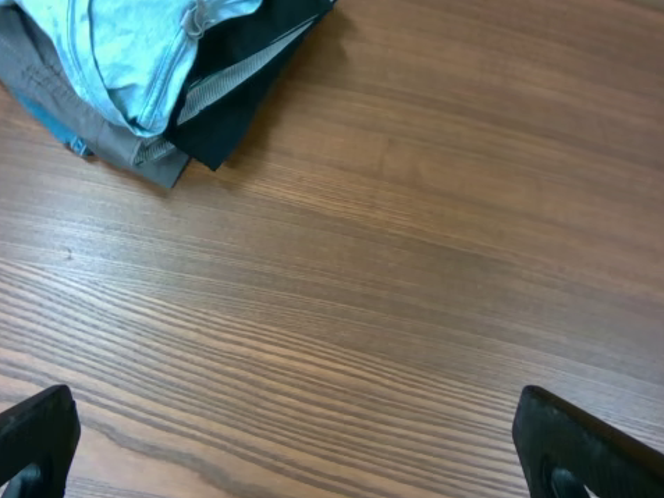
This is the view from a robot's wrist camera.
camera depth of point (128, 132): 355 millimetres.
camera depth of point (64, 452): 87 millimetres.
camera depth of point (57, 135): 399 millimetres.
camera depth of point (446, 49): 520 millimetres.
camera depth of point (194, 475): 355 millimetres.
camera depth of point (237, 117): 395 millimetres.
